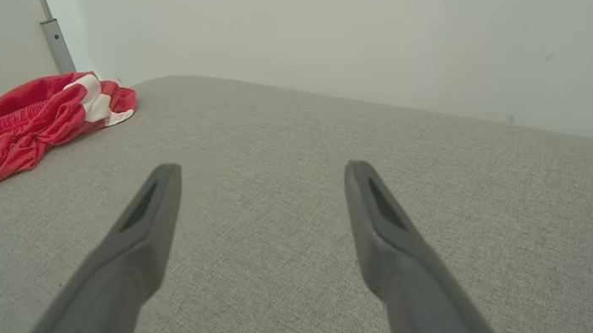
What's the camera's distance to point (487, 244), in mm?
253 mm
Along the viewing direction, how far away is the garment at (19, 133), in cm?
38.9 cm
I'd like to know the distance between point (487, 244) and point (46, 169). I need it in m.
0.359 m
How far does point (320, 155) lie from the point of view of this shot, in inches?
13.2 in
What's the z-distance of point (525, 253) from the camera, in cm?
24.7 cm
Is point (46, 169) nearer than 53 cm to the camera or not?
yep
